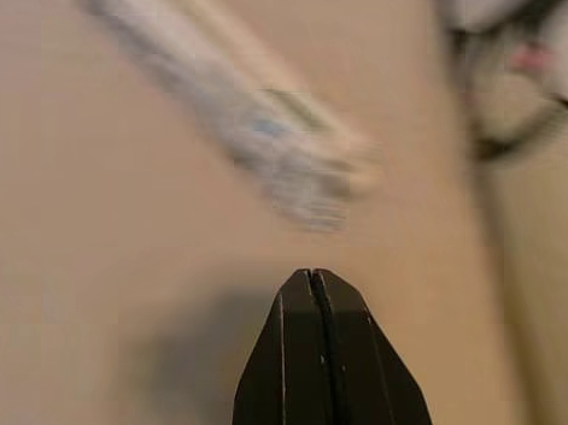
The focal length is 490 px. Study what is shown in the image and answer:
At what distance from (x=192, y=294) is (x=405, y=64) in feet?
0.440

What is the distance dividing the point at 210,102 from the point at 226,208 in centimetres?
4.5

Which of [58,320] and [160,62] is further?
[160,62]

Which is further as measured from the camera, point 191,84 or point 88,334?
point 191,84

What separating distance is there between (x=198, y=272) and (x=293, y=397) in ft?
0.280

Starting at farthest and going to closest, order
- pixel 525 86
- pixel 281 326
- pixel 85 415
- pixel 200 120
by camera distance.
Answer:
pixel 200 120 > pixel 525 86 > pixel 85 415 > pixel 281 326

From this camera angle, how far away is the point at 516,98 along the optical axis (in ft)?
0.495

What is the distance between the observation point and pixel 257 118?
17.9cm

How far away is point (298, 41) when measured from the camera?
208 mm

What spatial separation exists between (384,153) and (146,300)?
0.099m

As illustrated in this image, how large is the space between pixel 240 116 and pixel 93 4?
0.088 meters

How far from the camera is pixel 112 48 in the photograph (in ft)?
0.637

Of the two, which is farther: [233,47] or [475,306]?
[233,47]

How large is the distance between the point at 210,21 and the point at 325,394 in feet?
0.571

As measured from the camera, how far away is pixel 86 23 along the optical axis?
0.659 ft

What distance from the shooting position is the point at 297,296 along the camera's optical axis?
0.089 metres

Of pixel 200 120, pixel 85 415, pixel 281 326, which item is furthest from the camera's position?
pixel 200 120

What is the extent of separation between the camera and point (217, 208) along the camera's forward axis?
161mm

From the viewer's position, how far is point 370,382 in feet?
0.233

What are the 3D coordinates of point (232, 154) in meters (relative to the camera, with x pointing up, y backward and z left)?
(0.020, -0.171, 0.018)

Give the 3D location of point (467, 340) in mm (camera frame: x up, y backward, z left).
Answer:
(-39, -148, -56)

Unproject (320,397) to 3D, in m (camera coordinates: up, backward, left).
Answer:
(-0.027, -0.069, -0.005)

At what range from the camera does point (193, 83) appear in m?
0.185
